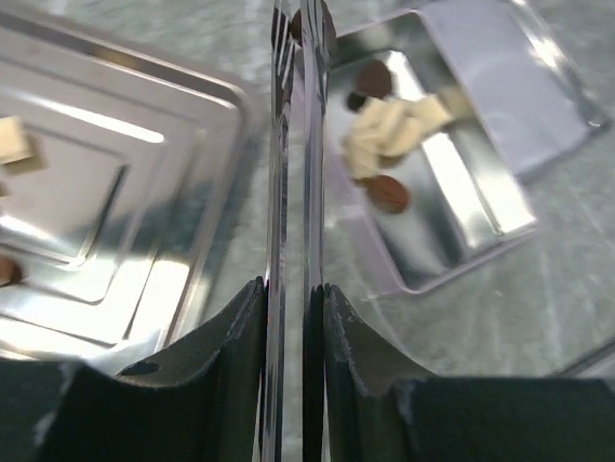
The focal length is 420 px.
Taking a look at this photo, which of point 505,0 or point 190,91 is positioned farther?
point 505,0

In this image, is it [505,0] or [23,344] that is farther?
[505,0]

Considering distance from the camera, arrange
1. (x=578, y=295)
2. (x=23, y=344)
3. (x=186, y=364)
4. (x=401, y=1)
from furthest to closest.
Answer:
(x=401, y=1) → (x=578, y=295) → (x=23, y=344) → (x=186, y=364)

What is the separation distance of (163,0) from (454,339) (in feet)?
1.165

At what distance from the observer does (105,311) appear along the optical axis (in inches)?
11.35

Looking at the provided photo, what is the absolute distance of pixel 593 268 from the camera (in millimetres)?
347

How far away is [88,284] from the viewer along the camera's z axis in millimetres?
291

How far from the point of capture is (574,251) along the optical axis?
1.141 ft

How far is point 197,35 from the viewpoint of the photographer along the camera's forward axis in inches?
13.58

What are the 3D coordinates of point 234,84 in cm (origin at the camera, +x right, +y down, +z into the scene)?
(-5.6, -11.2, 32.8)

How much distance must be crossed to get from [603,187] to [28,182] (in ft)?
1.518

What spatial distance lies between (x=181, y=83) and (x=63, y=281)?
0.556 ft

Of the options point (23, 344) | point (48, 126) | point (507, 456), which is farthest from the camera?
point (48, 126)

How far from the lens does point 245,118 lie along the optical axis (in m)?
0.328

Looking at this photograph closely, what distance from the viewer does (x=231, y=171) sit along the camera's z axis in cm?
31.7

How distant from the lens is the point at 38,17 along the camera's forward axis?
0.320 metres

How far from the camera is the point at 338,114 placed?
1.124 ft

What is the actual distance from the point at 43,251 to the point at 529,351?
0.365 metres

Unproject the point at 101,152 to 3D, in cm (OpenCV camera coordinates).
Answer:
(-15.2, -5.8, 31.2)

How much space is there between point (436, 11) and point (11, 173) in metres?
0.372

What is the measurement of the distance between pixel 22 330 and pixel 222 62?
243mm

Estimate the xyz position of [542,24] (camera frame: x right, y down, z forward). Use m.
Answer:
(0.221, -0.195, 0.397)

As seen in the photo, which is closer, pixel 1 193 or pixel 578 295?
pixel 1 193
